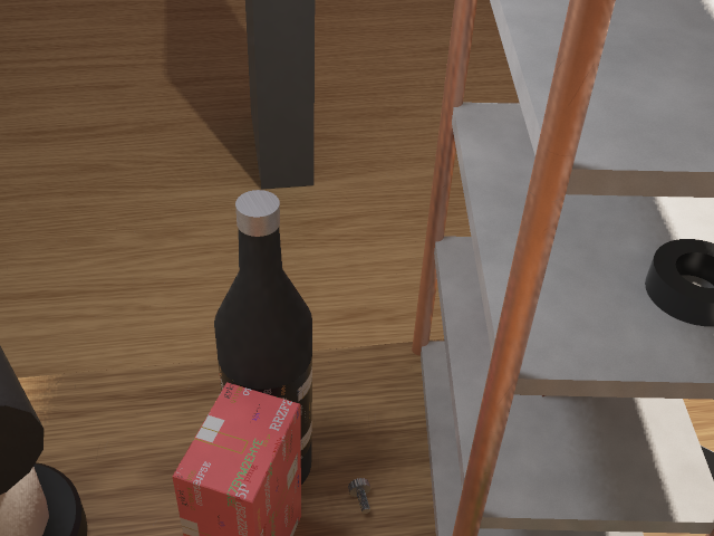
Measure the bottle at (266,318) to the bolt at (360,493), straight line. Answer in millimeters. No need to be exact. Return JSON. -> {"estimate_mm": 216}
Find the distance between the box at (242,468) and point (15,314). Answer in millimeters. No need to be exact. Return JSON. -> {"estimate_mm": 1426}
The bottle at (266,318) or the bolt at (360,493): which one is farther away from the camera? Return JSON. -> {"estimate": "bolt"}
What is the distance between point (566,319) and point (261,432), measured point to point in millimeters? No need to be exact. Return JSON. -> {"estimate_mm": 236}
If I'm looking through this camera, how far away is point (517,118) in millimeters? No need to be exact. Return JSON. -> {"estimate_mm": 670}
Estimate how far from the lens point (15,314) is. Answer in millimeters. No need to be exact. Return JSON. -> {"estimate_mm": 1838}
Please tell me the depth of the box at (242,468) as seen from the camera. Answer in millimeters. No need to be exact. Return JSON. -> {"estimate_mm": 584}
